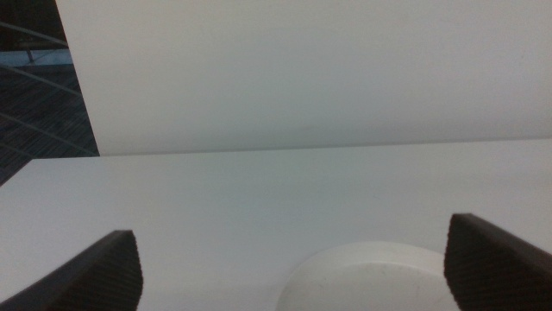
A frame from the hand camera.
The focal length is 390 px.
Alignment to the white bowl at (371, 276), two components please: lateral and vertical.
A) left 82 mm / down 155 mm
B) right 82 mm / down 155 mm
C) left 82 mm / up 155 mm
D) right 82 mm / up 155 mm

B

how far do I still have to push forward to be even with the white bowl at (371, 276)
A) 191 mm
B) 303 mm

A

